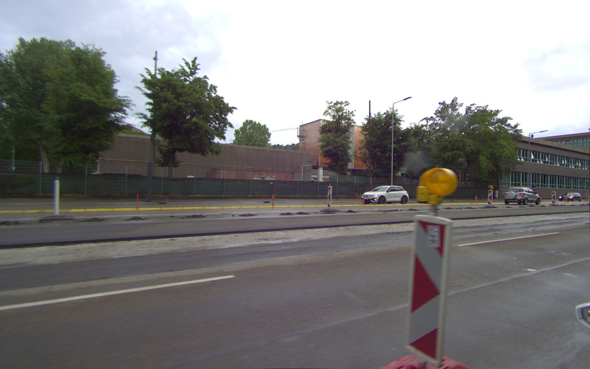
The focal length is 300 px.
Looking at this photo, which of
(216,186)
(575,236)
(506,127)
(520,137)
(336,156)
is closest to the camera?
(575,236)

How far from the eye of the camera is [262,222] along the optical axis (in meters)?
10.5

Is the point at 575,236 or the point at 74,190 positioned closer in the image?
the point at 575,236

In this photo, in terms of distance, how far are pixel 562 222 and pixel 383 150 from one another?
86.4ft

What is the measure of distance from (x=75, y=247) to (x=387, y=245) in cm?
722

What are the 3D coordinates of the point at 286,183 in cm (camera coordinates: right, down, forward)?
(-108, -36, 2990)

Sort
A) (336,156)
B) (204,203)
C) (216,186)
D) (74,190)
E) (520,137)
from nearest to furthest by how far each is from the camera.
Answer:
(204,203) → (74,190) → (216,186) → (336,156) → (520,137)

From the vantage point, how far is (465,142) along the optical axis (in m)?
40.8

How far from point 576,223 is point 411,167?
1104 inches

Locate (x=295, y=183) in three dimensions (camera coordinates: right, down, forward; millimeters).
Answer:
(-148, -332, 30429)

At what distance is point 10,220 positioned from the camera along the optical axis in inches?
386

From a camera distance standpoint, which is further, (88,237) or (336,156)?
(336,156)

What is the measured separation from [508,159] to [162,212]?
50.0 meters

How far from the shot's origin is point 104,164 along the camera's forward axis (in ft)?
129

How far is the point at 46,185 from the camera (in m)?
20.5

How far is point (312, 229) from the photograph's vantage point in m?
9.84

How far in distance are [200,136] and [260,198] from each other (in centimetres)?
708

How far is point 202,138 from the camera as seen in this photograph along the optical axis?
25.5m

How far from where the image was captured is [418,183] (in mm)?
39935

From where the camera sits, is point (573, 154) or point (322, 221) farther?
point (573, 154)

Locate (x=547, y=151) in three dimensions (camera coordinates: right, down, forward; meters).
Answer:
(49.23, -6.73, 59.60)

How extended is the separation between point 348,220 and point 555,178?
70608mm

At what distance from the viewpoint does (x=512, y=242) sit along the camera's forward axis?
8349mm
